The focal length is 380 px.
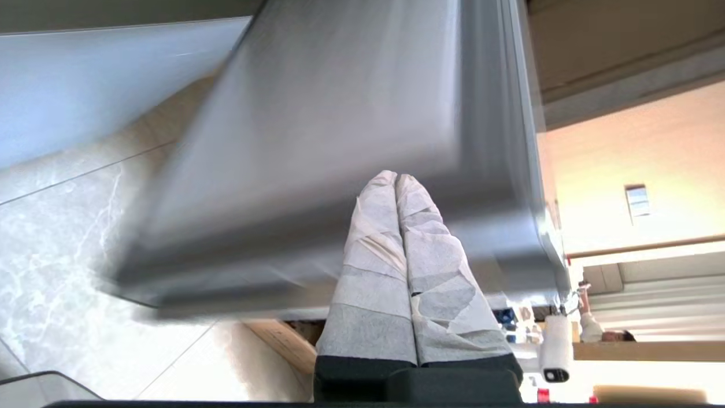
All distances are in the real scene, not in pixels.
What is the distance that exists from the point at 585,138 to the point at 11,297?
6.594 ft

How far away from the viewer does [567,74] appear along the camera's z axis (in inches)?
88.05

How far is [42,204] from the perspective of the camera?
2.614 ft

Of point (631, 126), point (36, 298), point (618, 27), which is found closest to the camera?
point (36, 298)

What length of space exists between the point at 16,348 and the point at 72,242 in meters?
0.223

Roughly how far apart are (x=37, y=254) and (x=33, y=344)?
7.07 inches

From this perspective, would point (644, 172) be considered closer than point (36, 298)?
No

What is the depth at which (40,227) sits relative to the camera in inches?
31.43

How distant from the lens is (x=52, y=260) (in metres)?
0.810

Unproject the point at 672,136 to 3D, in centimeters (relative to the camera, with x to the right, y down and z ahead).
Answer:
(129.5, -28.1, 162.3)

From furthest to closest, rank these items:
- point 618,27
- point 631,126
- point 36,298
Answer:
point 618,27, point 631,126, point 36,298

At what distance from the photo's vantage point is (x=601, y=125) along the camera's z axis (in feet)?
5.538

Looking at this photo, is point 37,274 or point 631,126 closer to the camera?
point 37,274

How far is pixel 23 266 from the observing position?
2.527 ft

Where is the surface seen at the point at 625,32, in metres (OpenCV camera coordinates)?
(1.403, -0.918, 2.077)

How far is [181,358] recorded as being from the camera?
988mm

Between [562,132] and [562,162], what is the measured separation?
0.158m

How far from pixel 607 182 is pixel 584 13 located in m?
1.015

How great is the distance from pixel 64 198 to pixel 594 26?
255.3cm

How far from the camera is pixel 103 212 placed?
91.2 cm

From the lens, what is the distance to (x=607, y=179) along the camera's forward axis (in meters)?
1.839

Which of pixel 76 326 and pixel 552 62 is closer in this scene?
pixel 76 326

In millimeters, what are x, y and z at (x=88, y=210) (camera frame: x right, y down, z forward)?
(-633, 14, 875)
